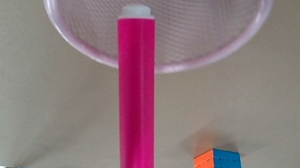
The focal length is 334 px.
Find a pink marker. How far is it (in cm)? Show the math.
Pixel: (136, 109)
Edge pixels: (119, 146), (154, 146)
Apparent size = 154 − 119 = 35 px
Real size ≈ 1.3 cm
Distance from the camera = focal length × real size / apparent size = 334 × 1.3 / 35 = 12.4 cm
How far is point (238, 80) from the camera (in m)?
0.36
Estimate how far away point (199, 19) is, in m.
0.16
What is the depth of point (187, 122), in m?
0.46
